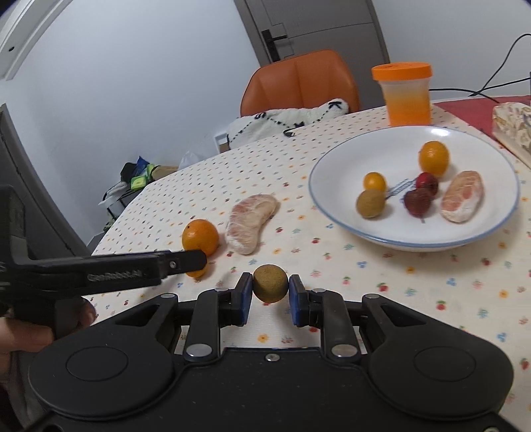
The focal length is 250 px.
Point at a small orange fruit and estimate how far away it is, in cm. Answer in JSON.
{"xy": [434, 155], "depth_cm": 20.4}
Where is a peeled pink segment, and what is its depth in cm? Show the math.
Pixel: (248, 216)
Edges: (231, 211), (261, 227)
Span in pixels = √((261 - 231)² + (227 - 211)²) = 34 px
Real span ≈ 3.9 cm
Distance = focal length · real span / span in pixels = 250 · 3.9 / 34 = 28.7 cm
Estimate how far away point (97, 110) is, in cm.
155.2
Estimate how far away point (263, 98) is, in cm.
91.7
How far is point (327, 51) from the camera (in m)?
0.767
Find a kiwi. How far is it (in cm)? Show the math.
Pixel: (269, 279)
Edges: (270, 264), (270, 302)
Span in pixels = 302 - 264 = 38 px
Real span ≈ 2.1 cm
Distance = focal length · real span / span in pixels = 250 · 2.1 / 38 = 13.8 cm
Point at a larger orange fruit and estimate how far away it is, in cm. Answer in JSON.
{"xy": [199, 234], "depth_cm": 24.8}
